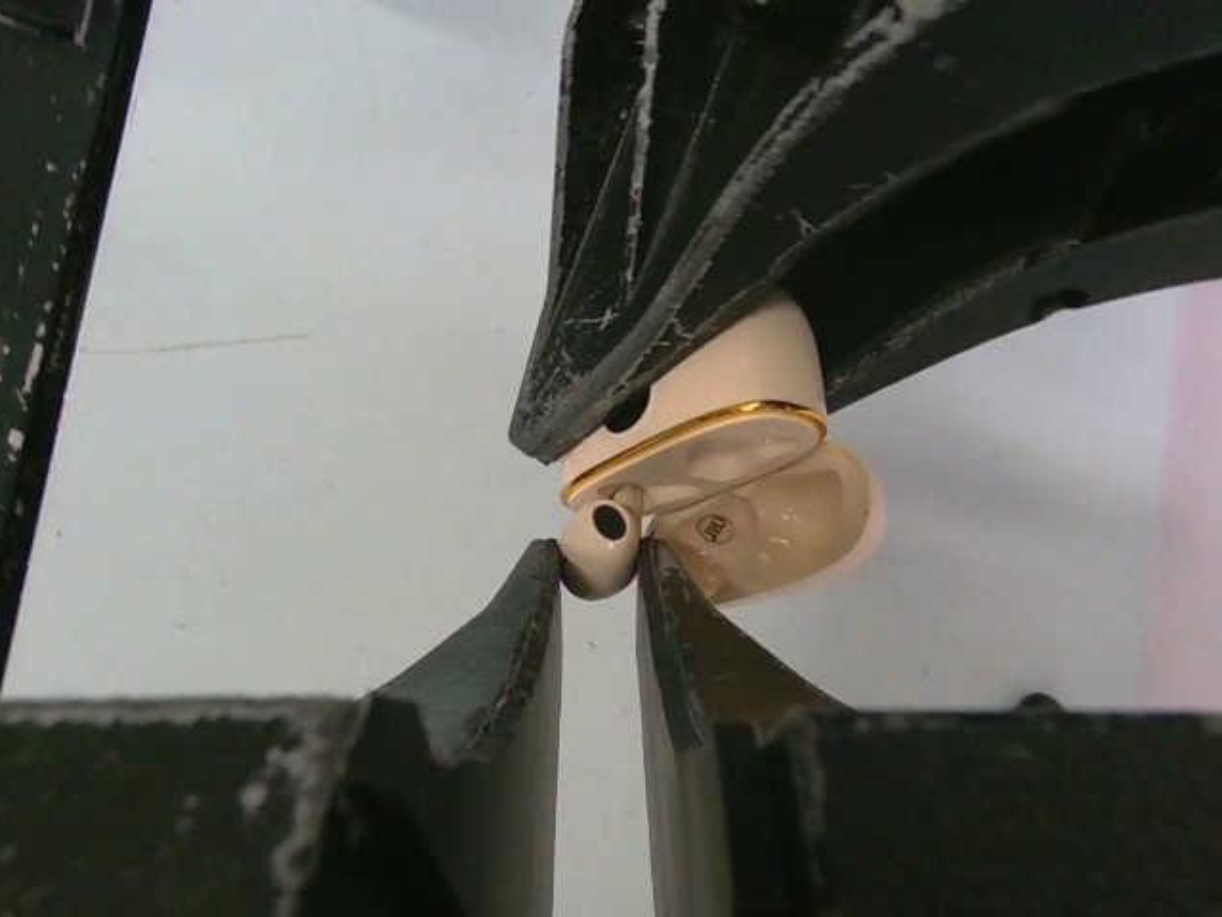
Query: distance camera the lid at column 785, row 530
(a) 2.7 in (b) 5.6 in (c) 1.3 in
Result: (b) 5.6 in
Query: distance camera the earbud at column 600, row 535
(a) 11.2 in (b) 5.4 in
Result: (b) 5.4 in
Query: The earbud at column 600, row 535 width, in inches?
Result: 0.5 in
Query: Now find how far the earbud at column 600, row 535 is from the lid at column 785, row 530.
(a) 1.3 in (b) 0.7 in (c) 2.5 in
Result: (a) 1.3 in
